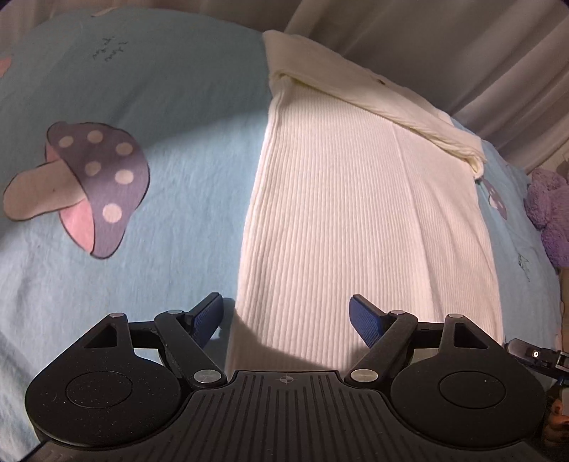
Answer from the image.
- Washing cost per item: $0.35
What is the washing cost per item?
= $0.35
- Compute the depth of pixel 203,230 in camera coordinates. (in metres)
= 0.174
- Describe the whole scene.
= A white piece of fabric lies stretched out on a light blue cloth printed with mushrooms, with its far end folded over. Beige fabric is bunched in the upper right, and a fuzzy purple item sits at the right edge. The two dark fingers of a gripper reach in from the bottom.
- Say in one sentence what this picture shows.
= A black gripper is held over a long piece of white fabric spread out on a light blue printed surface.
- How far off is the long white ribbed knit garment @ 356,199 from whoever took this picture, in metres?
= 0.231
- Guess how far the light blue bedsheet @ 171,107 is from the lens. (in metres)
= 0.213
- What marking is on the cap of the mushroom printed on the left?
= Pale round spots
